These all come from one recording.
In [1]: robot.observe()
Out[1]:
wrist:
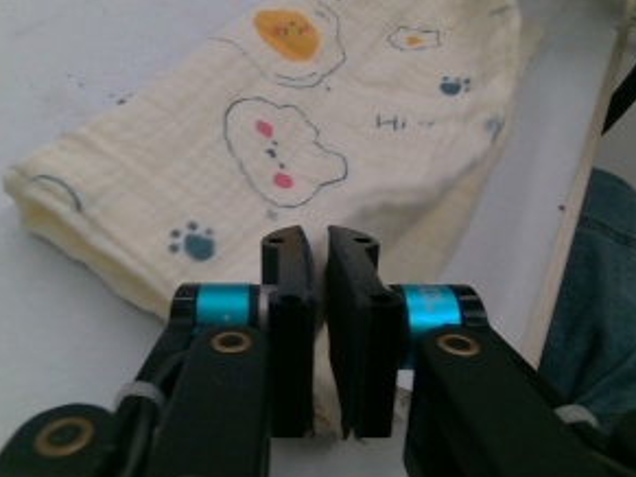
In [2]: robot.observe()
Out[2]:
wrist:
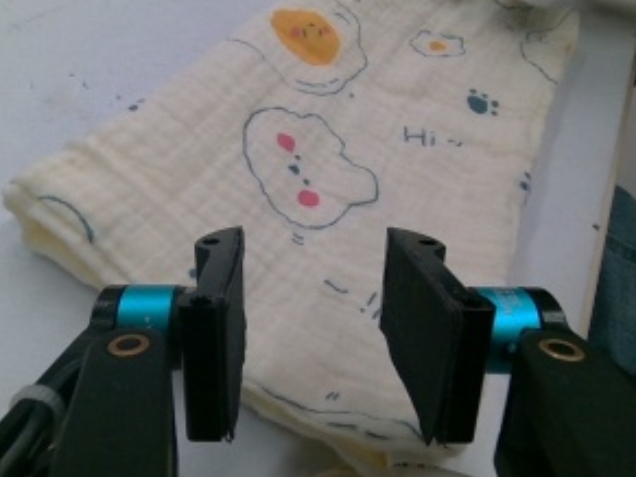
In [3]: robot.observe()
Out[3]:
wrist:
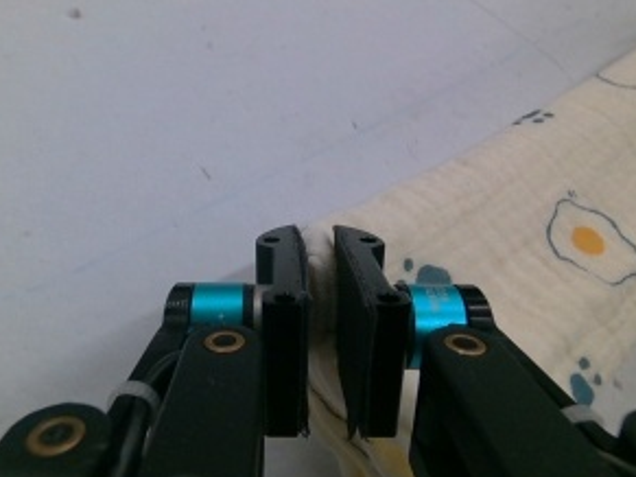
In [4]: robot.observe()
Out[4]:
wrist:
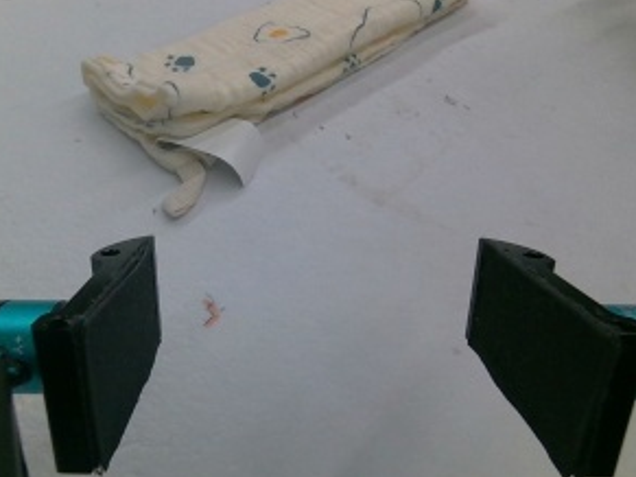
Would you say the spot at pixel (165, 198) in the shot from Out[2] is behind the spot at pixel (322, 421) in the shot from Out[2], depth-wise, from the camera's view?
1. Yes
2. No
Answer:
1
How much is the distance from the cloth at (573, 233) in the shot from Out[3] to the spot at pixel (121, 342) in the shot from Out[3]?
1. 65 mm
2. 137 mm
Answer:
2
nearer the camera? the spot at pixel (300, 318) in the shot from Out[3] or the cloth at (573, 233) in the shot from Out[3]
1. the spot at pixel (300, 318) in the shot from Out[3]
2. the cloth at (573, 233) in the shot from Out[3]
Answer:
1
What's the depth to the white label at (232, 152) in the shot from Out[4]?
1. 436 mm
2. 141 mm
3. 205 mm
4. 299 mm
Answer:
3
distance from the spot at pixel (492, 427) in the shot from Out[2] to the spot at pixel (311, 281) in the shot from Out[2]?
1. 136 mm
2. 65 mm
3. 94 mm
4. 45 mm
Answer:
2
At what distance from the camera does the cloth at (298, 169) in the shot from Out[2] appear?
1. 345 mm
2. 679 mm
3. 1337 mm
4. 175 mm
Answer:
4
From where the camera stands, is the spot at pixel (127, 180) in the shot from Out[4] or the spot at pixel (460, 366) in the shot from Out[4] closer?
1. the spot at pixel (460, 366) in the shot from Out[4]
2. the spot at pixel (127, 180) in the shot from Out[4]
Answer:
1
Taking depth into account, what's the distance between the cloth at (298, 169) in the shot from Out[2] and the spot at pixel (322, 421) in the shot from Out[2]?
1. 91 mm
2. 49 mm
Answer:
1
